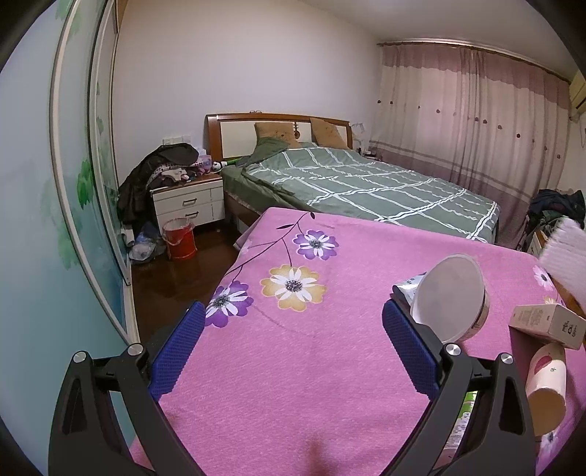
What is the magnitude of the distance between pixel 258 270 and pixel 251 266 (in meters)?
0.013

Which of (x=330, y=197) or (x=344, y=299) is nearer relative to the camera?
(x=344, y=299)

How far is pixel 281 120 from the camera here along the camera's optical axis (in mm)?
2137

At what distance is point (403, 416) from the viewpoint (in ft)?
0.385

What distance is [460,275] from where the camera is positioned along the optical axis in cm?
16.5

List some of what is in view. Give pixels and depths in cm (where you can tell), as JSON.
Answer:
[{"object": "green bed", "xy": [366, 190], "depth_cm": 127.5}, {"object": "white nightstand", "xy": [186, 201], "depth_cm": 157.8}, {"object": "red bucket", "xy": [179, 238], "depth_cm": 145.0}, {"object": "carton", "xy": [545, 322]}, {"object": "tub", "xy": [450, 308], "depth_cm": 16.2}, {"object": "paper cup", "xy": [545, 388]}]

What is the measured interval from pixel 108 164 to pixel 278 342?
1.788m

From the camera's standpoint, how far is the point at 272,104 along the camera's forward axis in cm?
204.7

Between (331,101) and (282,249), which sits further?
(331,101)

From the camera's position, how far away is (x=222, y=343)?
18.2 centimetres

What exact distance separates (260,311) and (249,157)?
186.3cm

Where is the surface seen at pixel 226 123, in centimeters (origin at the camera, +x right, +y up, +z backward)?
(-58.8, 108.9, -181.9)

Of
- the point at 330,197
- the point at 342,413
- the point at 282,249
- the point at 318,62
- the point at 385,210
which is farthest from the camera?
the point at 318,62

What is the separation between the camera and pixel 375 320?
0.210 meters

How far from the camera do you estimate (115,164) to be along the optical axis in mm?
1430

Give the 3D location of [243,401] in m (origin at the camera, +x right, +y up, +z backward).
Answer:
(-0.035, -0.120, -0.135)

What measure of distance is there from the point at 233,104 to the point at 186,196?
1.048 metres

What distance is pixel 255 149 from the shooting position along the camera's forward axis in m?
1.815
